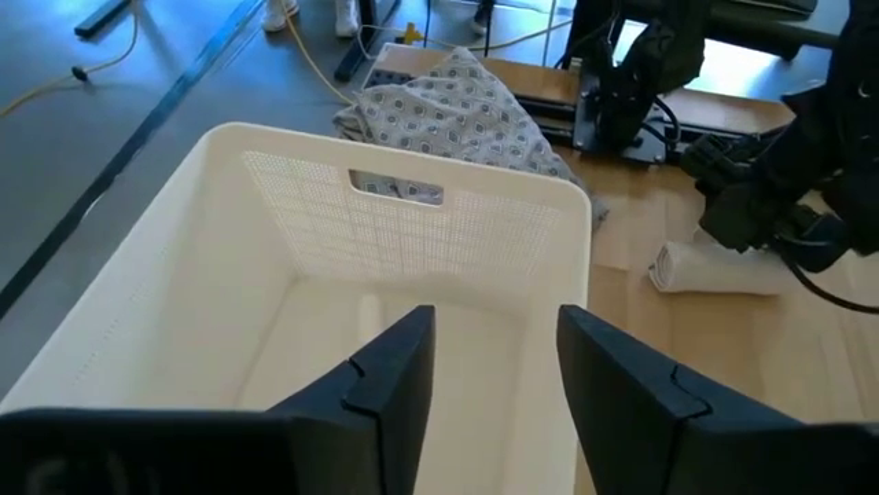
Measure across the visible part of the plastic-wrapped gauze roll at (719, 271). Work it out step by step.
Actual span ≈ 5.1 cm
Edge pixels: (719, 292), (721, 246)
Span in the image = √((721 - 719)² + (292 - 246)²) = 46 px
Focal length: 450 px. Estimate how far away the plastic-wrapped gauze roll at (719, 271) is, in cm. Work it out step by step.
Depth = focal length × actual span / span in the image = 450 × 5.1 / 46 = 49.9 cm
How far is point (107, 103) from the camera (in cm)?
198.2
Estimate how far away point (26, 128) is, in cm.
188.5
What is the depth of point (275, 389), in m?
0.447
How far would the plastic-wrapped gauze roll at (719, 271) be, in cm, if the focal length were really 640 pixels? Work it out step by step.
Depth = focal length × actual span / span in the image = 640 × 5.1 / 46 = 71.0 cm
